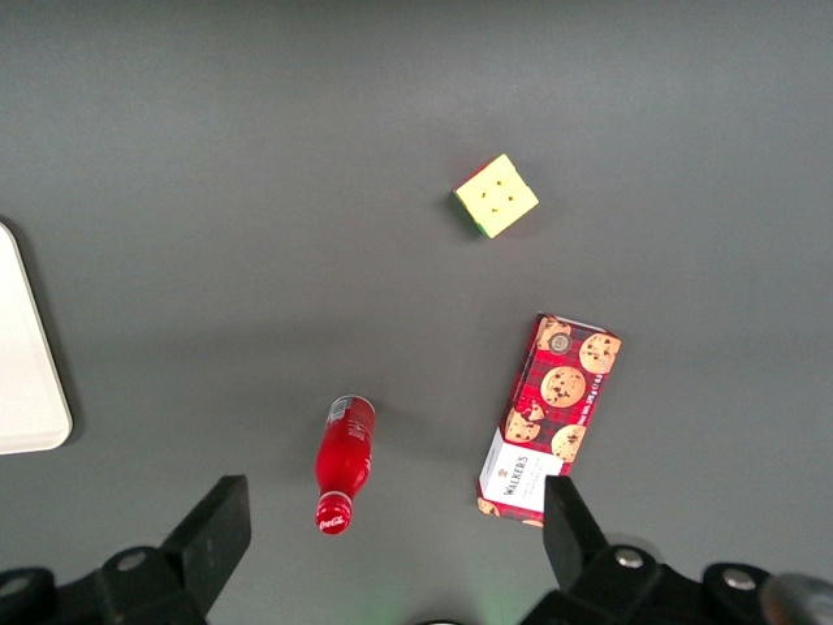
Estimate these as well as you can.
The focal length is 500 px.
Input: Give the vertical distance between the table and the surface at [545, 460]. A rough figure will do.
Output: 4 cm
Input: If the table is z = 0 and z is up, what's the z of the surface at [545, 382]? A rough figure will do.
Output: 4 cm
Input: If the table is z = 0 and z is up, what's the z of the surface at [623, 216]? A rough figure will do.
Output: 0 cm
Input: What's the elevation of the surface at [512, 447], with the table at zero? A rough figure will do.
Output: 4 cm
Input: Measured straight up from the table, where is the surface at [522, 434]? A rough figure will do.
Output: 4 cm
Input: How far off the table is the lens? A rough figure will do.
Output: 53 cm
